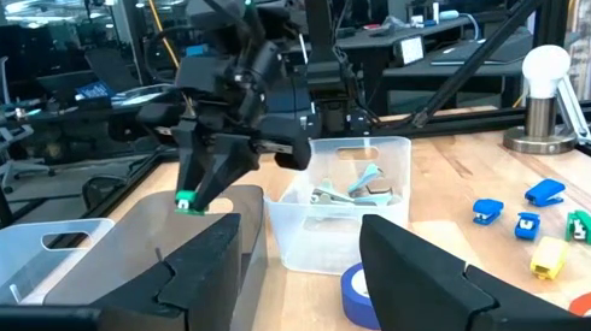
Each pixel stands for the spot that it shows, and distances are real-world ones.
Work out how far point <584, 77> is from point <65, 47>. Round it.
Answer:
161in
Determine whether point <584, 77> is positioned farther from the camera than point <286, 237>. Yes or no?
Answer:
Yes
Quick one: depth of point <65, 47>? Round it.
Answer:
136in
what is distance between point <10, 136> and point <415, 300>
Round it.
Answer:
172in
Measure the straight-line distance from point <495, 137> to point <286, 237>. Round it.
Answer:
20in
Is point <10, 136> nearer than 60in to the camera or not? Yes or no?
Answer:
No
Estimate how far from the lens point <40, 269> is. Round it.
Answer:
16in
